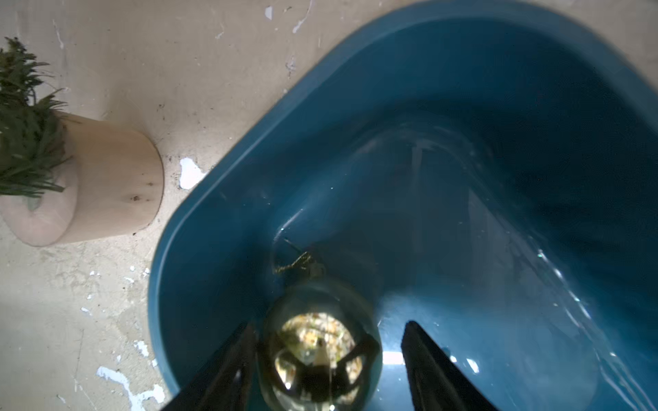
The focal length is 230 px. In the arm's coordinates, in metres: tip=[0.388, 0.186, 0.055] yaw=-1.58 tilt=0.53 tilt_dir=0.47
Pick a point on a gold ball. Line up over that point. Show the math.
Gold ball: pixel (318, 352)
Going straight down, the gripper lands at: (329, 336)
Error right in the image ≈ -0.001 m
Error up in the image ≈ 0.000 m
Image right, in the arm's axes = (cos(yaw), sin(yaw)) = (cos(-1.58), sin(-1.58)) = (-0.009, -1.000)
Image up, in the arm's axes = (-sin(yaw), cos(yaw)) = (1.000, -0.009)
Move = error right × image right + error up × image up = -0.001 × (-0.009, -1.000) + 0.000 × (1.000, -0.009) = (0.000, 0.001) m
Goal = tip + move = (0.388, 0.186) + (0.000, 0.001) = (0.388, 0.187) m
Distance to move = √(0.000² + 0.001²) = 0.001 m
Lined up before the move (within 0.02 m)? 0.001 < 0.02, so yes
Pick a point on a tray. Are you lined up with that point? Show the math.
Tray: pixel (249, 171)
Going straight down, the gripper lands at: (329, 336)
Error right in the image ≈ -0.027 m
Error up in the image ≈ 0.062 m
Image right, in the arm's axes = (cos(yaw), sin(yaw)) = (cos(-1.58), sin(-1.58)) = (-0.009, -1.000)
Image up, in the arm's axes = (-sin(yaw), cos(yaw)) = (1.000, -0.009)
Move = error right × image right + error up × image up = -0.027 × (-0.009, -1.000) + 0.062 × (1.000, -0.009) = (0.062, 0.026) m
Goal = tip + move = (0.388, 0.186) + (0.062, 0.026) = (0.450, 0.212) m
Distance to move = √(0.062² + 0.026²) = 0.067 m
Lined up (within 0.02 m)? 0.067 ≥ 0.02, so no
